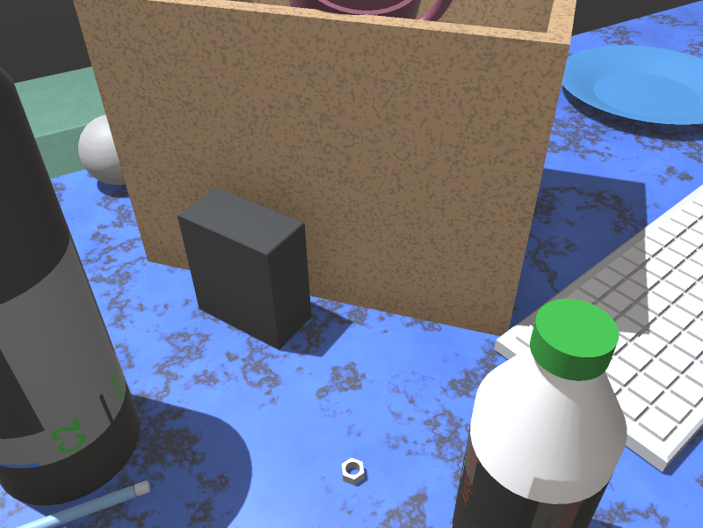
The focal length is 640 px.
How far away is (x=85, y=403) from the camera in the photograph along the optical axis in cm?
34.7

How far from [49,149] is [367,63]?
1.487m

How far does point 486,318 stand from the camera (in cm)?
46.7

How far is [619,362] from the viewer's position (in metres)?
0.432

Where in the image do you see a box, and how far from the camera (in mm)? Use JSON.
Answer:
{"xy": [248, 266], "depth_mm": 426}

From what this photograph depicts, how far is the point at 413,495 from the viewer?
0.380 meters

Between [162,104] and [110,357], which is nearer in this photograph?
[110,357]

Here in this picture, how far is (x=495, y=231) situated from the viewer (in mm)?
416

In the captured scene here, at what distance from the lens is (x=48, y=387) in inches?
12.70

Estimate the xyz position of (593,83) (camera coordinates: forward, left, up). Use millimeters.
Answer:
(778, -293, 219)

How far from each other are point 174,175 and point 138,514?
23.2 cm

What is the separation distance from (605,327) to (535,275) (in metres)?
0.291

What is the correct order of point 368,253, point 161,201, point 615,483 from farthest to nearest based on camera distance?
point 161,201
point 368,253
point 615,483

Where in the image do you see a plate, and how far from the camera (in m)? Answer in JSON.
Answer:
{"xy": [639, 83], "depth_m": 0.778}

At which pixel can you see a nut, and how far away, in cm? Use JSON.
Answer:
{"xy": [352, 465], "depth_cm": 39.1}

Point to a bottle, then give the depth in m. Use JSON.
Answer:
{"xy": [545, 427], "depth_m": 0.248}

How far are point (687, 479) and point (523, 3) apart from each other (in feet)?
1.174

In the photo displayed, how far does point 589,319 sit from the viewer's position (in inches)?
9.53

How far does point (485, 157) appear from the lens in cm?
38.4

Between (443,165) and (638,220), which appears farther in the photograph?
(638,220)

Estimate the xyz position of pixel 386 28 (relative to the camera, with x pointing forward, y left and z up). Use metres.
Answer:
(0.353, -0.019, 0.129)
